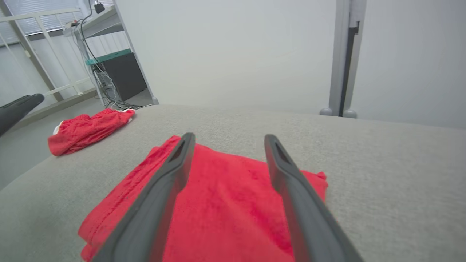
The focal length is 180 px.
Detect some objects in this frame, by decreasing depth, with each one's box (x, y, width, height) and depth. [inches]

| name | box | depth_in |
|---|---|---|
| grey desk | [63, 6, 61, 91] | 46.8 |
| white partition panel | [115, 0, 221, 114] | 23.2 |
| red cloth | [48, 109, 87, 47] | 15.2 |
| grey desk | [0, 106, 466, 156] | 7.0 |
| red cloth | [78, 136, 250, 126] | 6.3 |

